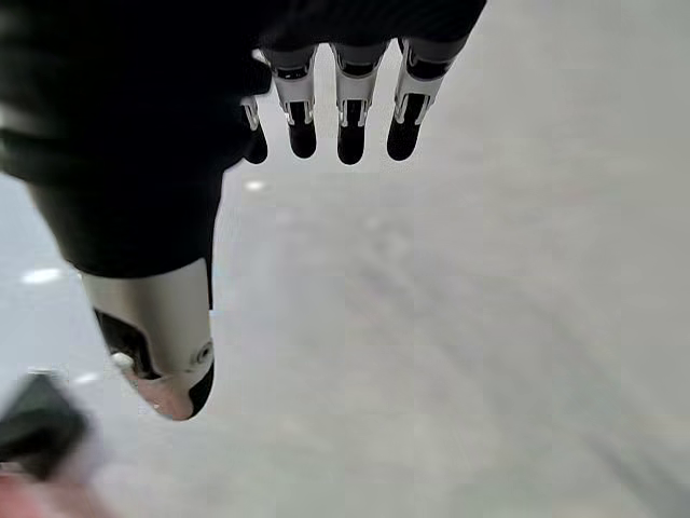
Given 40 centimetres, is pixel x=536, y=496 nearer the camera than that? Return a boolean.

True

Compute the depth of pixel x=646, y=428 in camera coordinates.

About 22 centimetres.

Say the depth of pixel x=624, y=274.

About 25 centimetres.

